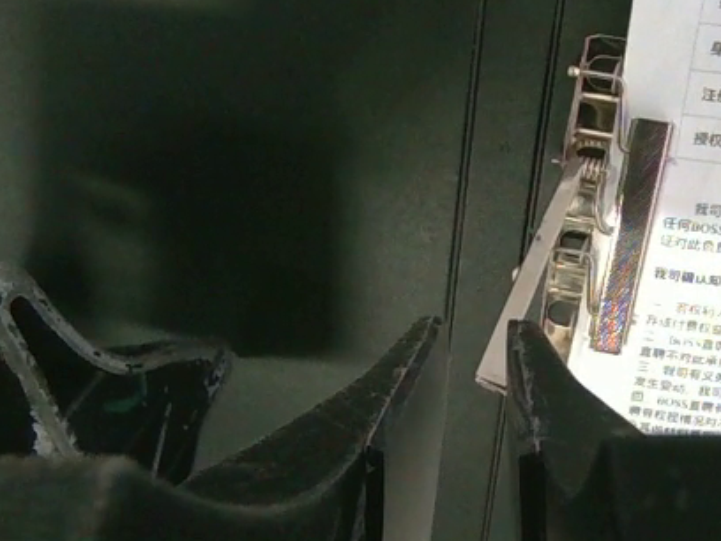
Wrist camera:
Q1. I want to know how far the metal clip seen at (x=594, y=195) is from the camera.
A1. The estimated depth of the metal clip seen at (x=594, y=195) from the camera is 196 millimetres.

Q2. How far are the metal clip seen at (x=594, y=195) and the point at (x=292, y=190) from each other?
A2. Between the metal clip seen at (x=594, y=195) and the point at (x=292, y=190), the distance is 87 millimetres.

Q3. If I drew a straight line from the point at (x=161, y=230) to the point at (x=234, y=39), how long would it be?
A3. A straight line from the point at (x=161, y=230) to the point at (x=234, y=39) would be 65 millimetres long.

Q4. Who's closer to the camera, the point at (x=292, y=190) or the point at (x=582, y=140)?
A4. The nearer to the camera, of the point at (x=292, y=190) and the point at (x=582, y=140), is the point at (x=582, y=140).

